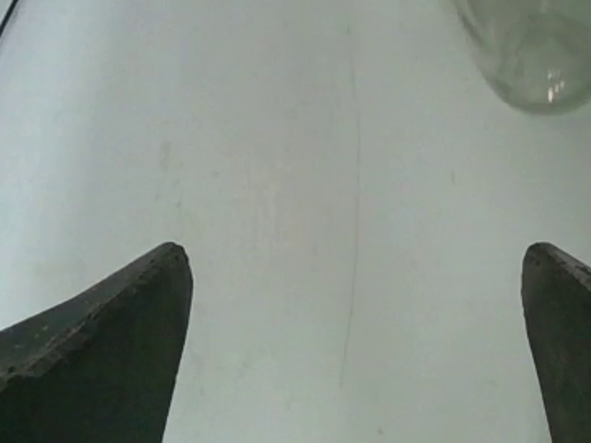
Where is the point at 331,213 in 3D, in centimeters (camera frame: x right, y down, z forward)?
(2.6, -0.6, 48.7)

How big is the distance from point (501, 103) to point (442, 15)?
0.084m

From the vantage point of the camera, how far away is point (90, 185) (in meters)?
0.602

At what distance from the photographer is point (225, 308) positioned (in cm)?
51.1

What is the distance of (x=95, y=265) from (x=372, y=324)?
0.243 metres

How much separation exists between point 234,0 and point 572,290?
1.693 ft

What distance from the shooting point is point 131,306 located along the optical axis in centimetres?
11.5

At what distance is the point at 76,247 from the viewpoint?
592 millimetres

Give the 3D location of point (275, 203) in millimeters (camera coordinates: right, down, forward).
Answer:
(-13, -14, 511)

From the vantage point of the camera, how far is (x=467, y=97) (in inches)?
18.08

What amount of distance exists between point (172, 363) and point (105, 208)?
47.0 centimetres

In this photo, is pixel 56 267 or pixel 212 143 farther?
pixel 56 267

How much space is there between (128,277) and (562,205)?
34.5 cm

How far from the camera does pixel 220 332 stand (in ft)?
1.665

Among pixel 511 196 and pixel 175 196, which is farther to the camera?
pixel 175 196

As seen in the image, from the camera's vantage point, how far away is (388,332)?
1.468 feet

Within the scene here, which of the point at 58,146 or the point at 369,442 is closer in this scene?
the point at 369,442

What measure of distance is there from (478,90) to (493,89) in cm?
1.0

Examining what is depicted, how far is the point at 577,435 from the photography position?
0.111 meters

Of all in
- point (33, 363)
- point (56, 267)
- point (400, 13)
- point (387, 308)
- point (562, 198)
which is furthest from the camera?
point (56, 267)

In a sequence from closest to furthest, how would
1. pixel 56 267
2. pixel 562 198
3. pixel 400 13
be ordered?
pixel 562 198 → pixel 400 13 → pixel 56 267

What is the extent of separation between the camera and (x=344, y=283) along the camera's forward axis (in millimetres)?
470

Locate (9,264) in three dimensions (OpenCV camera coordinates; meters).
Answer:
(-0.242, 0.035, 0.625)
